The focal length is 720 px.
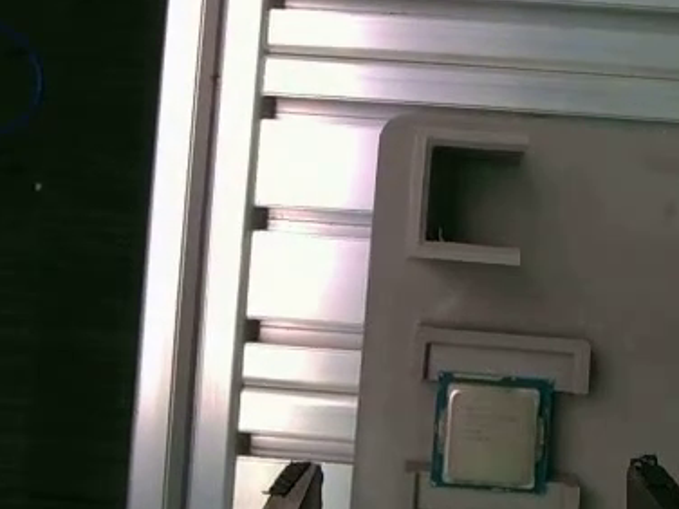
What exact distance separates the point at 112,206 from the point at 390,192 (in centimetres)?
98.9

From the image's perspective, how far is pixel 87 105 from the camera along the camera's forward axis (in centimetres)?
116.6

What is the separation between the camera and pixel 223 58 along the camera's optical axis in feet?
0.860

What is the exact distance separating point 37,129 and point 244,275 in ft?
3.402

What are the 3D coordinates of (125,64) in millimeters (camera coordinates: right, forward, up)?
(-335, 1154, 301)

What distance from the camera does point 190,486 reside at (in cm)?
26.8

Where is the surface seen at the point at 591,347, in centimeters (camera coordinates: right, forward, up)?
(8.6, 23.8, -3.2)

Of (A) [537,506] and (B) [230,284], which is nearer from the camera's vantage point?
(A) [537,506]

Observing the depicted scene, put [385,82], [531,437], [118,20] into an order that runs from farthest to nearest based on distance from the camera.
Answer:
1. [118,20]
2. [385,82]
3. [531,437]

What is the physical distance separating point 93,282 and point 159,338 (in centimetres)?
95.9

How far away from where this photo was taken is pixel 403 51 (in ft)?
0.826

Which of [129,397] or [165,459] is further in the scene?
[129,397]

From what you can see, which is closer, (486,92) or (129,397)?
(486,92)

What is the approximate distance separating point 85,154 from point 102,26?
0.205 meters

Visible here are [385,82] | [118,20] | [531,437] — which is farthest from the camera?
[118,20]

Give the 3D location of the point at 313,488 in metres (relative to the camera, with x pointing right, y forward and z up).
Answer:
(-0.004, 0.136, -0.043)

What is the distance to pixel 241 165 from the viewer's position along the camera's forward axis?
10.25 inches

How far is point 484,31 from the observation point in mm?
247

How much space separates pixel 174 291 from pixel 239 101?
71 mm

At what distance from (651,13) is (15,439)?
1191 millimetres

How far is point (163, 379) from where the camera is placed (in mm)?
266

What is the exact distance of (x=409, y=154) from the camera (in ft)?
0.803

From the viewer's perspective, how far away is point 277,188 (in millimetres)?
259
